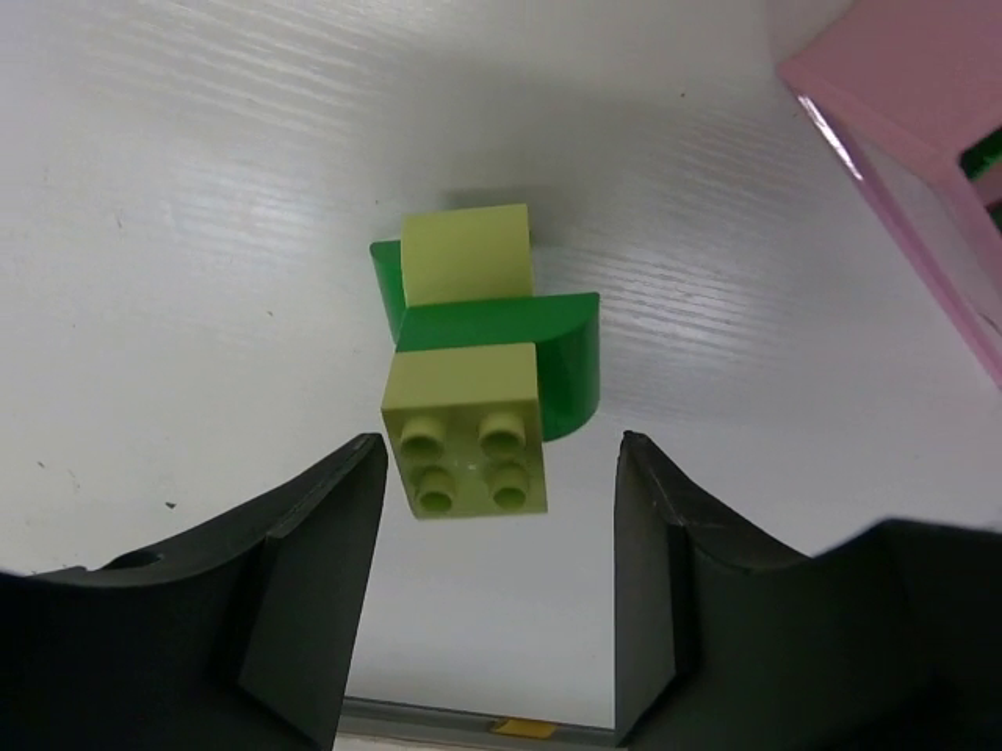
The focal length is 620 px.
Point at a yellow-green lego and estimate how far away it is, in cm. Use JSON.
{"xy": [461, 407], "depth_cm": 11.9}
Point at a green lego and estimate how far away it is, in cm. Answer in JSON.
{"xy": [558, 324], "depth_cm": 13.5}
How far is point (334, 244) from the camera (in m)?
0.18
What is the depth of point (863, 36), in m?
0.13
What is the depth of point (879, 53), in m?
0.12
